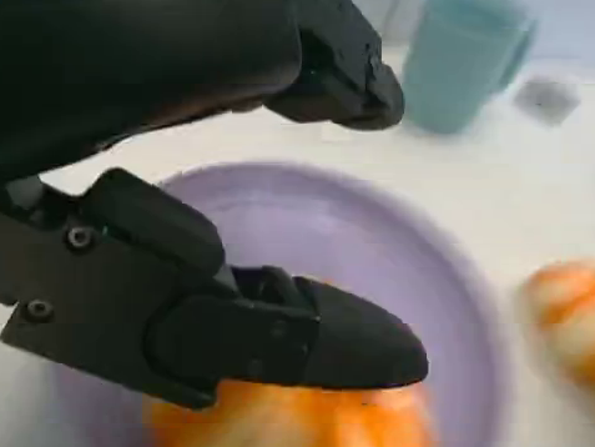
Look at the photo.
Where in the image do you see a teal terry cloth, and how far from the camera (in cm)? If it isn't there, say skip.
skip
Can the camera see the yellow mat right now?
no
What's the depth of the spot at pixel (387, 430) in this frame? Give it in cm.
about 17.1 centimetres
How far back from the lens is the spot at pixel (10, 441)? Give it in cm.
about 19.3 centimetres
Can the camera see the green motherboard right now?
no
